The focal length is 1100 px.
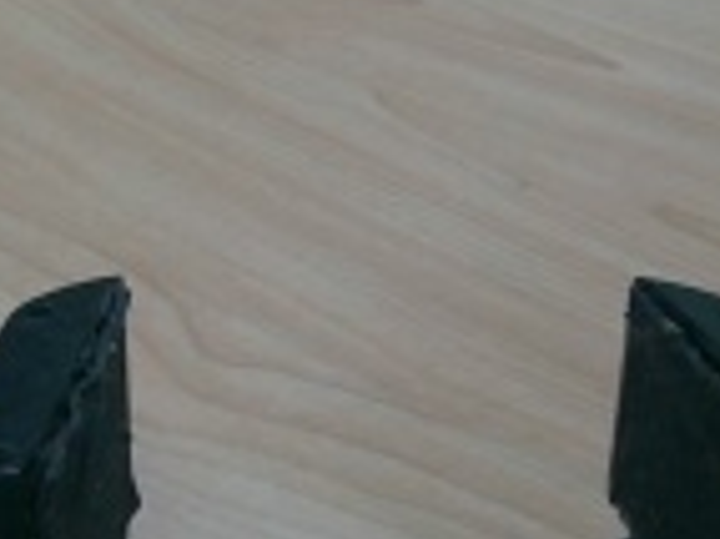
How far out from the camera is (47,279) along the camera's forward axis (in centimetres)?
28.5

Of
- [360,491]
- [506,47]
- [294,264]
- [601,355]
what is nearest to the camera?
[360,491]

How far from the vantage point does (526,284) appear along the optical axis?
0.922 ft

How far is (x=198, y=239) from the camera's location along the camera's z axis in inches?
11.59

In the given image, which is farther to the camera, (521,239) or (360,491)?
(521,239)

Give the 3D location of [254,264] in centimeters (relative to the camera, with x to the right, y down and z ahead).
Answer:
(-2.8, -0.1, 28.7)

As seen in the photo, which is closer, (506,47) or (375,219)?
(375,219)

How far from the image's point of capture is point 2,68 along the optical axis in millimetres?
350

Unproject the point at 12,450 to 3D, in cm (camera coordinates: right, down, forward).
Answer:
(-2.3, 1.2, 7.1)

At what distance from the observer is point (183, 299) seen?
279 mm

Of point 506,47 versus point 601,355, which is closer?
point 601,355

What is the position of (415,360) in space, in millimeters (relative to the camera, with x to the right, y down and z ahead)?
(13, 22, 265)

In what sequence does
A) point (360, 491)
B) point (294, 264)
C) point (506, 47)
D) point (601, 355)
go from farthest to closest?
point (506, 47)
point (294, 264)
point (601, 355)
point (360, 491)

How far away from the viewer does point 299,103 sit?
333 millimetres

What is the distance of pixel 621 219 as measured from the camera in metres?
0.296

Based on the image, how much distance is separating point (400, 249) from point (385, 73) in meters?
0.076

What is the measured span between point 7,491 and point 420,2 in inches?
12.60

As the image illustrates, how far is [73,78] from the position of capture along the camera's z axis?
0.345 meters

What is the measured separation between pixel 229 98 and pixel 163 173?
0.038m

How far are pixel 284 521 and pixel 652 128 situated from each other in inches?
6.41

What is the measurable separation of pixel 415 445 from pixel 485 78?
0.137 metres

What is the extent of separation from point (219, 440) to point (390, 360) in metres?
0.046

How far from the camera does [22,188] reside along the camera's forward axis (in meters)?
0.310
